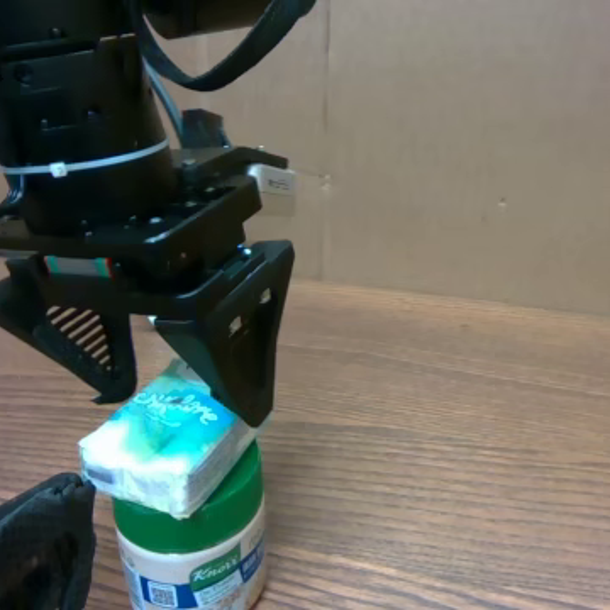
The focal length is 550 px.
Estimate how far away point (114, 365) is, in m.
0.263
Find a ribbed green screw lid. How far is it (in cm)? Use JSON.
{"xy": [166, 534], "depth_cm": 22.2}
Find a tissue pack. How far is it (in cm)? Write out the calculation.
Pixel: (161, 451)
Opposite edges: (122, 406), (209, 494)
Size in pixels = sqrt((209 - 122)^2 + (494 - 406)^2) = 124 px
True size ≈ 5.1 cm
Depth = focal length * true size / size in pixels = 550 * 5.1 / 124 = 22.6 cm
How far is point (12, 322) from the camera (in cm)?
21.9
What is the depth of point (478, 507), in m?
0.346
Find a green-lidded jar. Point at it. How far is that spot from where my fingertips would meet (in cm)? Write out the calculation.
Where the fingertips would meet: pixel (380, 504), depth ≈ 9.5 cm
Green-lidded jar: pixel (195, 556), depth ≈ 22.7 cm
Forward = object depth - fingertip depth = 22.7 - 9.5 = 13.2 cm
Right of the fingertips ≈ -7.7 cm
Down from the fingertips ≈ 7.1 cm
Distance = sqrt(forward^2 + right^2 + down^2) = sqrt(13.2^2 + (-7.7)^2 + 7.1^2) = 16.9 cm
